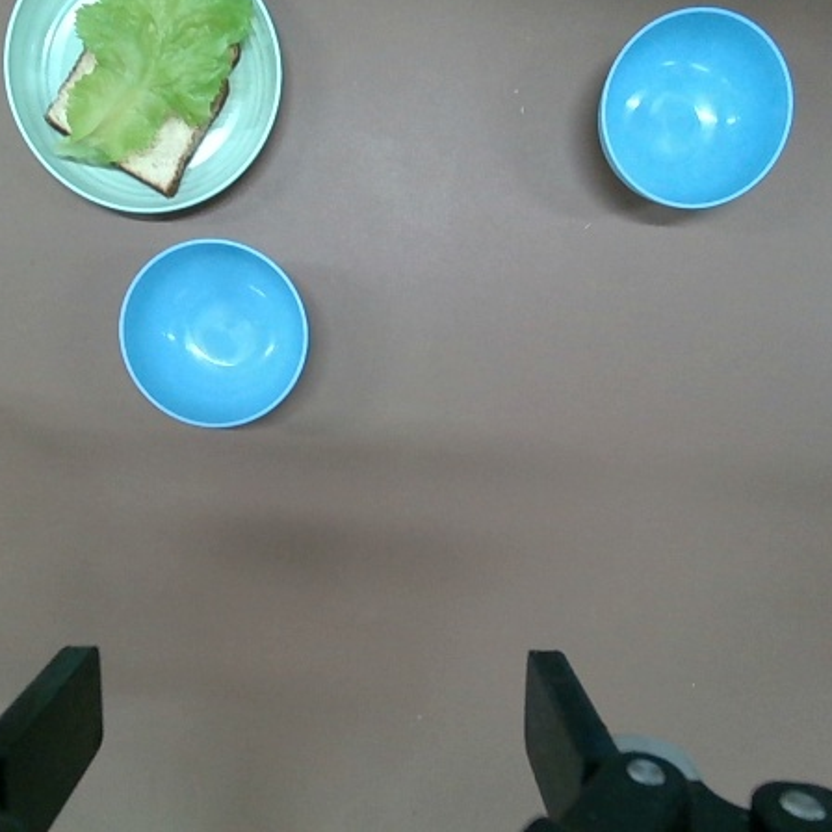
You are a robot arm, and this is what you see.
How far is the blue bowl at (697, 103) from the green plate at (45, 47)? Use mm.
487
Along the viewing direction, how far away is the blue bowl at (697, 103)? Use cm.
53.6
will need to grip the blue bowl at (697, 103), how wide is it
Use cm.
13.0
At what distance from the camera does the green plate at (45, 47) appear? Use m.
0.528
